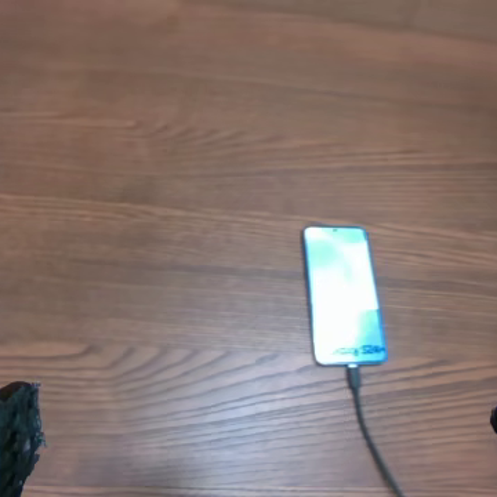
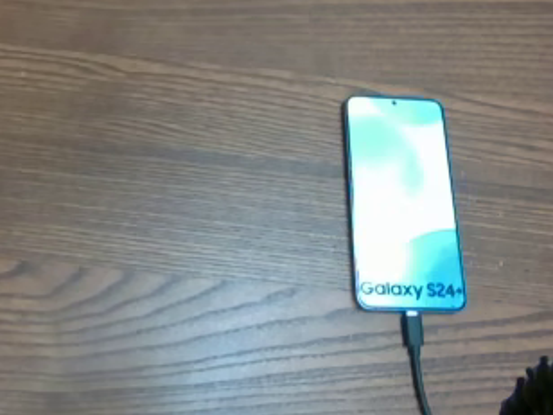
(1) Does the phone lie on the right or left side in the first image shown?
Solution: Right
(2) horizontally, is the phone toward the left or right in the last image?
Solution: Right
